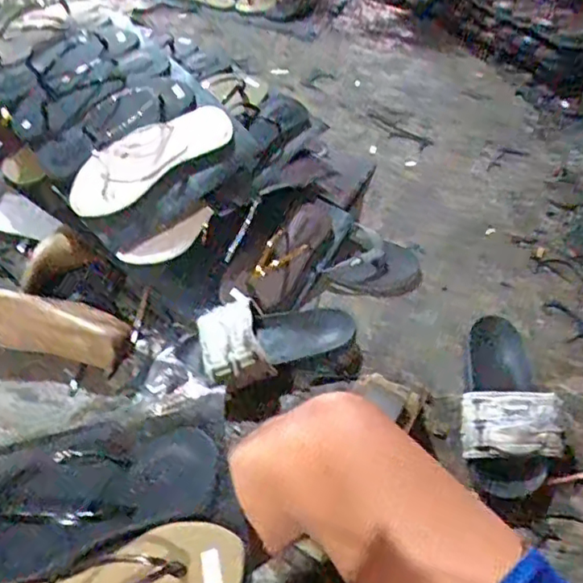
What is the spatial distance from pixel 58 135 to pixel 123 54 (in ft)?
0.618

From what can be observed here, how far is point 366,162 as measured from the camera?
46.14 inches

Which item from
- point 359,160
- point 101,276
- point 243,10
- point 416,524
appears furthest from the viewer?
point 243,10

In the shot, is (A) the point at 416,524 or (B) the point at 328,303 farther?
(B) the point at 328,303

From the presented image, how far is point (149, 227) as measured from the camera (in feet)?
2.786

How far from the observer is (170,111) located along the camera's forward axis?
0.866 m

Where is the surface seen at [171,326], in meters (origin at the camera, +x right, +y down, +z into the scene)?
(-0.173, 0.050, 0.836)

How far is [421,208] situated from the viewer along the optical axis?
1.206 meters

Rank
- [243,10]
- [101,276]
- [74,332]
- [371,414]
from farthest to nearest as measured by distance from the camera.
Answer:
[243,10]
[101,276]
[74,332]
[371,414]

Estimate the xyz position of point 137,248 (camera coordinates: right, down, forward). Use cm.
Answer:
(-22.5, -6.3, 84.9)

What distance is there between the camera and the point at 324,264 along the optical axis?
2.960 ft

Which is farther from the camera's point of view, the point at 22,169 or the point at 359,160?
the point at 359,160

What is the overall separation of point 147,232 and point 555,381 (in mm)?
609

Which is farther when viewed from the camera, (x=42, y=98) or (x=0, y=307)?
(x=42, y=98)

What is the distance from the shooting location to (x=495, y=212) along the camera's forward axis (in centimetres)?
125.5

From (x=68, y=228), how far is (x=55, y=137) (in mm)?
149

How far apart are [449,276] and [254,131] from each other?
380 millimetres

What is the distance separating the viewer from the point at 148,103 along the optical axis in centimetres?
85.7

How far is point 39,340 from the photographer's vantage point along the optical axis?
2.505 ft

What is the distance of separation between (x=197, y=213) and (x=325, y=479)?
52.9 centimetres

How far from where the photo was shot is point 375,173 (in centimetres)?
114.8

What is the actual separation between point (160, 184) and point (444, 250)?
1.477ft

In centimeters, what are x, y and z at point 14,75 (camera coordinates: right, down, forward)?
(-45.8, -35.7, 96.2)
